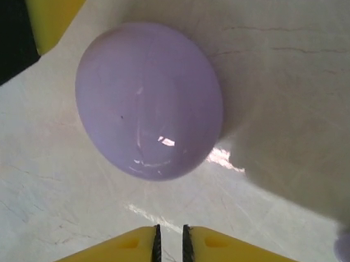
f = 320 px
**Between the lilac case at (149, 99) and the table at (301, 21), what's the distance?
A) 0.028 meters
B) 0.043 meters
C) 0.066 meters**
B

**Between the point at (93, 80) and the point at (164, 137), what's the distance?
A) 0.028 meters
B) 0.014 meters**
A

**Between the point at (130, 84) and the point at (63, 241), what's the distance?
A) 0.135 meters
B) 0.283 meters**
A

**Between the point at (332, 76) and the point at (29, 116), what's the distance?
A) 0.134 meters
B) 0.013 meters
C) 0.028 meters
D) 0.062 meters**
A

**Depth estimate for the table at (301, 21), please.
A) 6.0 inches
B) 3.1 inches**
B

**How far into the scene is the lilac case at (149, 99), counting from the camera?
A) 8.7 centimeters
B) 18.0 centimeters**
A

